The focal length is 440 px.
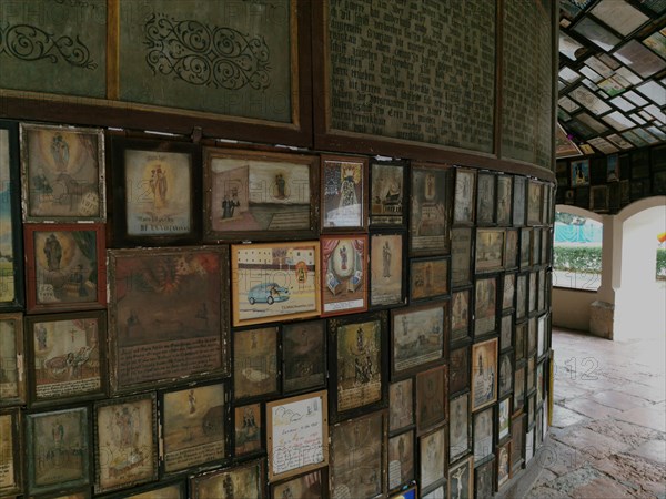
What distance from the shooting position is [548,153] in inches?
145

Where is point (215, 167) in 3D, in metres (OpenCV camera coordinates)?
(-0.47, -0.33, 1.77)

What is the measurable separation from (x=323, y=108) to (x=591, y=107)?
688cm

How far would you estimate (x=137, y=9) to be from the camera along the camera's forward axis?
159cm

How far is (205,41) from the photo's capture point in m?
1.72

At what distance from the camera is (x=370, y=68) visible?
84.8 inches

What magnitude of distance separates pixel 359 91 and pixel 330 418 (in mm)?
1596

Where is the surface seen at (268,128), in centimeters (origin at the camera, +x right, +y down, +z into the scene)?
(-28, -52, 187)

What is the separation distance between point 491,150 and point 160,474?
99.9 inches

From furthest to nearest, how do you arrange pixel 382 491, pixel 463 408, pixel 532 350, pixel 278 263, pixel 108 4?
pixel 532 350 → pixel 463 408 → pixel 382 491 → pixel 278 263 → pixel 108 4

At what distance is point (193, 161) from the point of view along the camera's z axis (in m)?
1.72

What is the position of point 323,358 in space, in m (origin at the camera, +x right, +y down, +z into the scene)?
(-0.05, 0.52, 2.10)

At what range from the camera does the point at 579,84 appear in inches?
264

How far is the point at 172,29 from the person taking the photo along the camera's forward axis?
166cm

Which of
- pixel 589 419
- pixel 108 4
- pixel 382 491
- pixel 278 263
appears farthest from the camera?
pixel 589 419

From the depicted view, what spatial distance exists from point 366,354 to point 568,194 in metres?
8.47

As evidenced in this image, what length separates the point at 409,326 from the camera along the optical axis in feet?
7.87

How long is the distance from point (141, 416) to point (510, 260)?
2528 millimetres

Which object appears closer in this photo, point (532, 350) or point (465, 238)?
point (465, 238)

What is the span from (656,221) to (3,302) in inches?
392

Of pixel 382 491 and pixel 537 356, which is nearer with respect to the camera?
pixel 382 491

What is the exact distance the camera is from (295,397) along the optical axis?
2.01m

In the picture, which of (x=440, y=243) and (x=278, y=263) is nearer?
(x=278, y=263)
